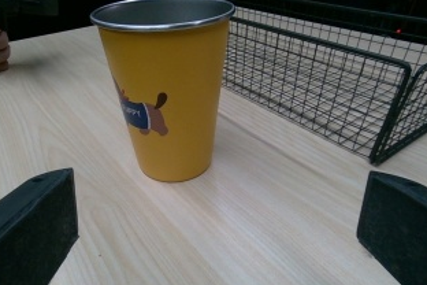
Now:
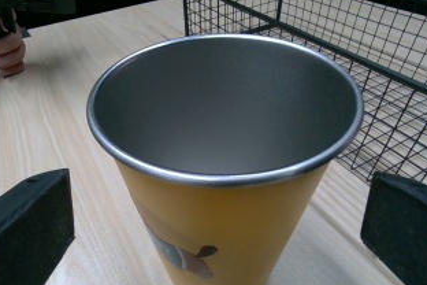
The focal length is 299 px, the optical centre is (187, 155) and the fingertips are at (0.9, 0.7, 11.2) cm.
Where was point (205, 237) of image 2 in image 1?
[159, 84]
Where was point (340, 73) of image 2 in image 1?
[227, 0]
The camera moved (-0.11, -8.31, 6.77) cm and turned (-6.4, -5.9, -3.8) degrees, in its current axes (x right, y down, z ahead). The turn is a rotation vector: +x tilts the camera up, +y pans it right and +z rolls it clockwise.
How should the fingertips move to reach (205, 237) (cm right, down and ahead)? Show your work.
In image 1: (159, 84)
Lens distortion: small
With the camera's turn undone = (159, 84) rotated by (6.4, 5.9, 3.8) degrees = (195, 47)
Disparity in y = 47 - 237 = -190 px
Pixels from centre = 47 - 155 = -108 px
Depth = (focal length · move down - pixels from centre · move ahead) / disparity = (299 · (-8.31) - (-108) · 6.77) / (-190) = (-2484.69 - (-731.16)) / (-190) = -1753.53 / (-190) = 9.2 cm
Right of the camera = (x - centre x) · depth / focal length = (205 - 187) · 9.2 / 299 = 0.6 cm
Down from the camera = (y - centre y) · depth / focal length = (237 - 155) · 9.2 / 299 = 2.5 cm
Offset = (right, down, depth) - fingertips = (0.6, 2.5, 9.2) - (0.9, 0.7, 11.2) = (-0.3, 1.8, -2.0) cm
Between the fingers? maybe
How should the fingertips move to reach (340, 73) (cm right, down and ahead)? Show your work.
In image 1: (227, 0)
Lens distortion: small
With the camera's turn undone = (227, 0) rotated by (6.4, 5.9, 3.8) degrees = (275, -45)
Disparity in y = -45 - 73 = -118 px
Pixels from centre = -45 - 155 = -200 px
Depth = (focal length · move down - pixels from centre · move ahead) / disparity = (299 · (-8.31) - (-200) · 6.77) / (-118) = (-2484.69 - (-1354)) / (-118) = -1130.69 / (-118) = 9.6 cm
Right of the camera = (x - centre x) · depth / focal length = (340 - 187) · 9.6 / 299 = 4.9 cm
Down from the camera = (y - centre y) · depth / focal length = (73 - 155) · 9.6 / 299 = -2.6 cm
Offset = (right, down, depth) - fingertips = (4.9, -2.6, 9.6) - (0.9, 0.7, 11.2) = (4.0, -3.3, -1.6) cm
Between the fingers? no
